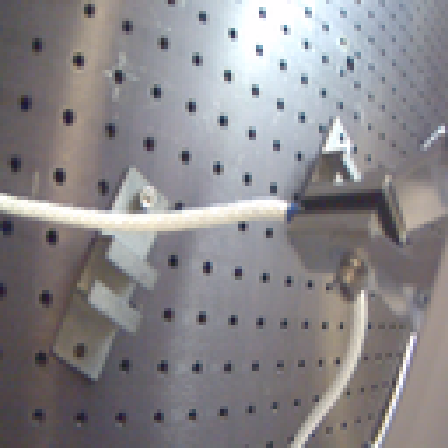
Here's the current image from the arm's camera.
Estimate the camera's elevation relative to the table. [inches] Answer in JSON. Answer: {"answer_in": 7.7}
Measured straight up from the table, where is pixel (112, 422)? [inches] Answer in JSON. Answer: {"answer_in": 0.0}
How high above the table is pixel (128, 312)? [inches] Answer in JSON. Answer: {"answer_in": 1.1}
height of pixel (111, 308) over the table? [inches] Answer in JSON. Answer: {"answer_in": 1.1}
